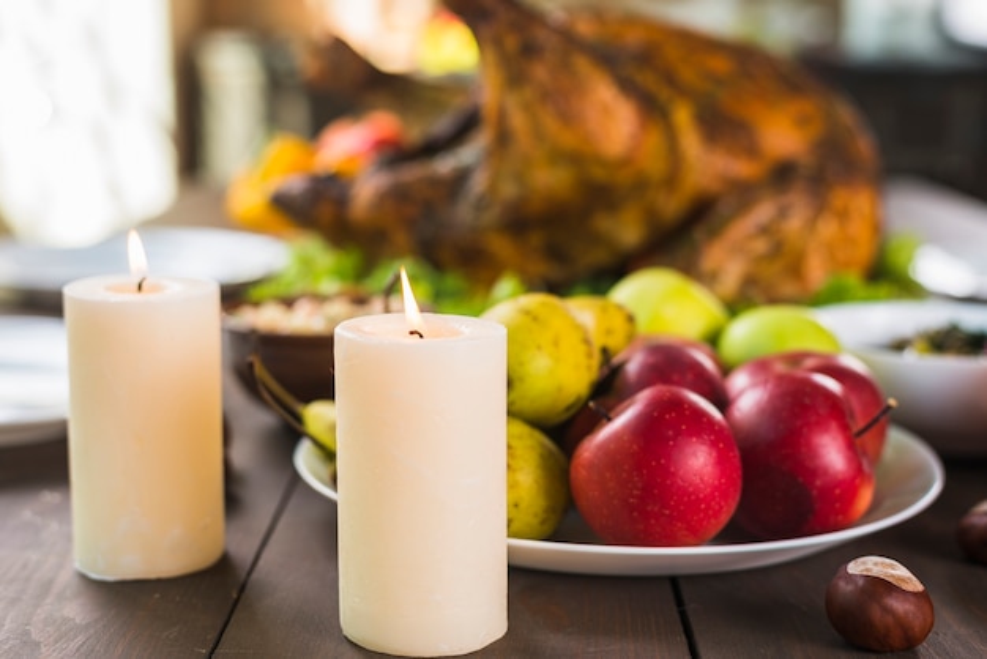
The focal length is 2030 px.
more distant of the dark bowl with food at (292, 339) / the red apple at (658, 470):
dark bowl with food
the white pillar candle at (423, 481) camera distance (m):
0.76
closer one (the spot at pixel (358, 476), the spot at pixel (631, 123)):
spot at pixel (358, 476)
